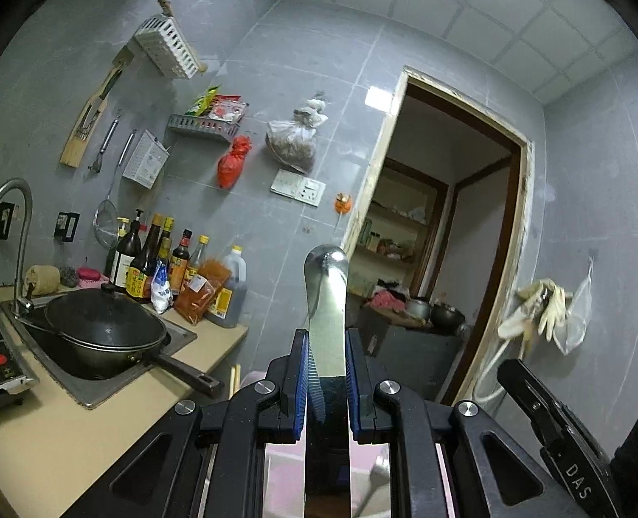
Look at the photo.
(1) Using depth, how far is the spot at pixel (396, 323) from the spot at pixel (167, 365)? In cm, please. Leave out the unit.
Solution: 111.5
(2) More than 10 centimeters between the camera and the spot at pixel (167, 365)?
Solution: Yep.
(3) Which has the larger depth value, the spot at pixel (396, 323) or the spot at pixel (437, 199)?
Solution: spot at pixel (437, 199)
(4) What distance separates the spot at pixel (260, 237) from the camera? In cm, please. Leave out the unit.
Solution: 85.8
(5) Report the depth value at the spot at pixel (226, 165). In cm, please. Leave out the unit.
Solution: 78.1
